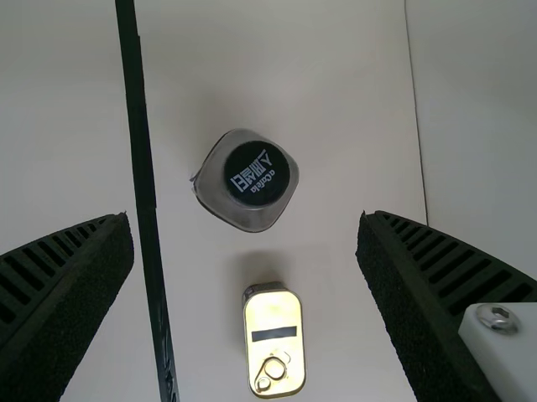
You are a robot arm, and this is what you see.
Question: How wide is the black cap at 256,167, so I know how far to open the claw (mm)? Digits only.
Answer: 37

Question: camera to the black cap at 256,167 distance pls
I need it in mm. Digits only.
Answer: 188

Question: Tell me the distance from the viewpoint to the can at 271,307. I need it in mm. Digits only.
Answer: 307

